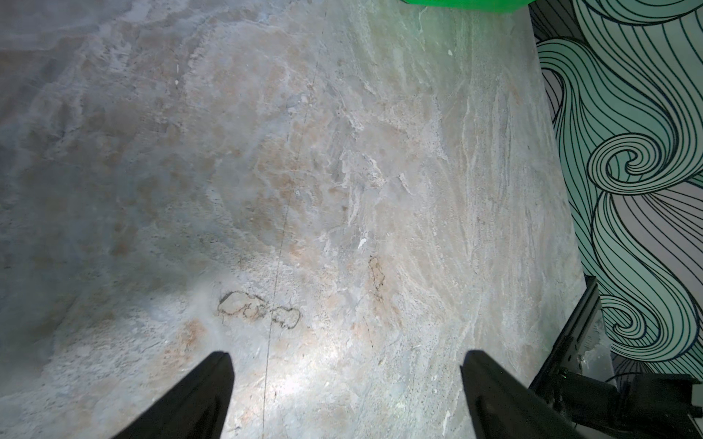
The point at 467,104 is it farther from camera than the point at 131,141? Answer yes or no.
Yes
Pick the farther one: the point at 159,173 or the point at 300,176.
The point at 300,176
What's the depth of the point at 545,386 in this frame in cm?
Approx. 36cm
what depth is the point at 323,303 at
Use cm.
Approx. 19cm
